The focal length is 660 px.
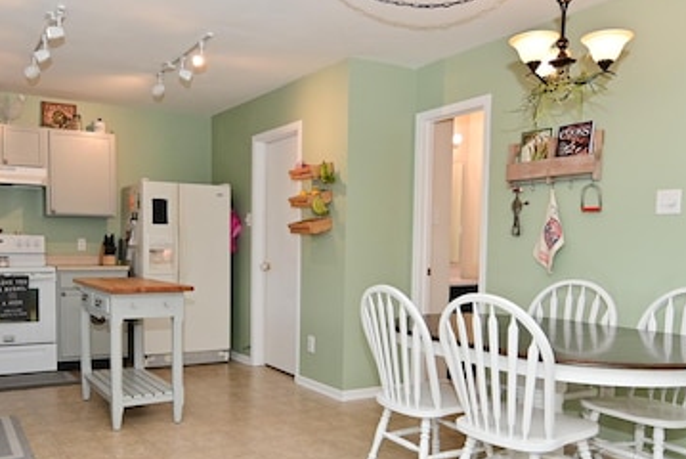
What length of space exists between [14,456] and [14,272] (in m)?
2.27

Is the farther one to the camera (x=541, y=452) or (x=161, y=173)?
(x=161, y=173)

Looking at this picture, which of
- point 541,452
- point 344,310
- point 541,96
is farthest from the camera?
point 344,310

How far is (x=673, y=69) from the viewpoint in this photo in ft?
11.1

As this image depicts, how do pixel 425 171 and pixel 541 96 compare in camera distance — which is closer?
pixel 541 96

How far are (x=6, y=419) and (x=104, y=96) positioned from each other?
3.06 metres

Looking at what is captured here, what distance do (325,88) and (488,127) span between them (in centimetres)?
128

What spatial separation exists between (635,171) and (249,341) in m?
3.58

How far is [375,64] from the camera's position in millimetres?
4784

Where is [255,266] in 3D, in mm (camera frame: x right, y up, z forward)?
(-795, -339, 5813)

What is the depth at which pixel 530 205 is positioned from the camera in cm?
402

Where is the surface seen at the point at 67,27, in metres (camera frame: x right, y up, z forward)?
(-1.67, 1.21, 3.97)

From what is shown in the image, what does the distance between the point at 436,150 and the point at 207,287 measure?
2.35 m

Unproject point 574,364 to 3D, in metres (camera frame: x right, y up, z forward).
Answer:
(0.80, -0.47, 2.33)

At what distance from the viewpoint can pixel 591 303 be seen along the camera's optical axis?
143 inches

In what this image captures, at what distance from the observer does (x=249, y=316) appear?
5.91m

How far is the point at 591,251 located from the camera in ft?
12.1

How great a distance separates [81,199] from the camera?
5682 mm

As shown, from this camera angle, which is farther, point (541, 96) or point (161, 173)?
point (161, 173)

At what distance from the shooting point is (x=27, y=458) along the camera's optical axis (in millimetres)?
3141

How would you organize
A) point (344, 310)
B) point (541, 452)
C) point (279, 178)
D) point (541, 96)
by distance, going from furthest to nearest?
1. point (279, 178)
2. point (344, 310)
3. point (541, 96)
4. point (541, 452)

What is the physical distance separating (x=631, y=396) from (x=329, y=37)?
269cm

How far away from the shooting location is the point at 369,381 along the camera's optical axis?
15.6 ft
